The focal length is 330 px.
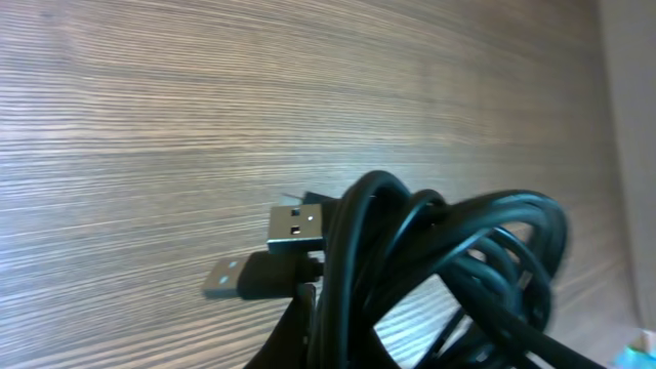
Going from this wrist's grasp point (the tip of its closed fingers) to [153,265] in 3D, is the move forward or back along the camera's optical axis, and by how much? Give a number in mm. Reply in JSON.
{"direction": "forward", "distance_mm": 131}

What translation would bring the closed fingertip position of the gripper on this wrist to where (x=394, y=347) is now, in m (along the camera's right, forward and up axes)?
(0.067, 0.237, -0.130)

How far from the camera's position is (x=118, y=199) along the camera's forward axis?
218 millimetres

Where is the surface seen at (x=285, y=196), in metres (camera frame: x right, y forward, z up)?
(-0.036, 0.282, -0.009)

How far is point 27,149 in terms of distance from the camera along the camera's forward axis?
0.196 m

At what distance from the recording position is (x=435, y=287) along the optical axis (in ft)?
1.217

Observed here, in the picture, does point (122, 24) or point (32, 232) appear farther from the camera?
point (122, 24)

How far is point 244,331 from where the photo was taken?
25.5 centimetres

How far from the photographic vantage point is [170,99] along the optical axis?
24.0cm

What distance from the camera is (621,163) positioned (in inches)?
27.08

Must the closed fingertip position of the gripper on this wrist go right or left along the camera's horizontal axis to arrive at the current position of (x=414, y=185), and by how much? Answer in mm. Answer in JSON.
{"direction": "right", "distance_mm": 95}

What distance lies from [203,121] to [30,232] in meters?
0.125

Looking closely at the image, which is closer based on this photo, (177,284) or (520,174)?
(177,284)

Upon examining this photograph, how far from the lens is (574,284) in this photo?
1.784ft

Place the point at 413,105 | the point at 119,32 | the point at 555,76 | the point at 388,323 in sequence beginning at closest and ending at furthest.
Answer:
the point at 119,32, the point at 388,323, the point at 413,105, the point at 555,76

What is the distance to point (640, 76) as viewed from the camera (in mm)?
651

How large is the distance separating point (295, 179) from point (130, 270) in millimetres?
138

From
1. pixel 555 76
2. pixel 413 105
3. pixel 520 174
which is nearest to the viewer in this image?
pixel 413 105

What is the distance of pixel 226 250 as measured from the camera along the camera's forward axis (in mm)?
253

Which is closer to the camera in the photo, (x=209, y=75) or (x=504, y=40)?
(x=209, y=75)

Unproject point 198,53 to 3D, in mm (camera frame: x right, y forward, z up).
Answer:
(-100, 253, 101)

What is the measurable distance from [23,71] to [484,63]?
48.3cm

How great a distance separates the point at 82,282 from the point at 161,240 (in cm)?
5.0

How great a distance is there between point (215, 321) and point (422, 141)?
27.6 cm

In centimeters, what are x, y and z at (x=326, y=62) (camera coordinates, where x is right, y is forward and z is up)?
(-0.2, 31.5, 11.7)

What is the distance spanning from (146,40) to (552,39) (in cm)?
63.6

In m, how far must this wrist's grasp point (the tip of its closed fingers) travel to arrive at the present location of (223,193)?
0.181
